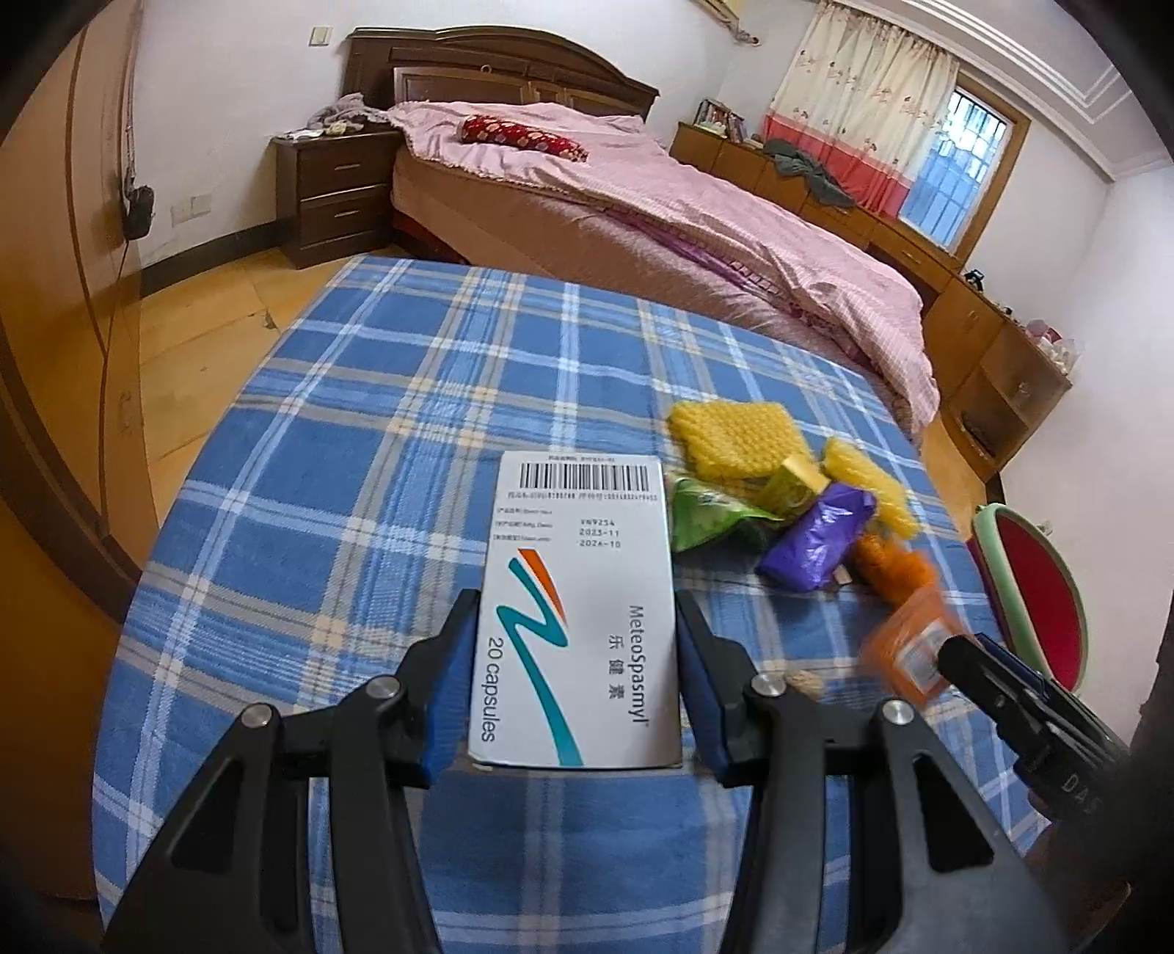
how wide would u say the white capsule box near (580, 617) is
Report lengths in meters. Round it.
0.05

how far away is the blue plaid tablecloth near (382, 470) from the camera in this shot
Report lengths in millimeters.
199

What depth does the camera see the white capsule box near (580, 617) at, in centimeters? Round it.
10

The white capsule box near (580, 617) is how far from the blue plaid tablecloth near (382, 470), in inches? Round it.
5

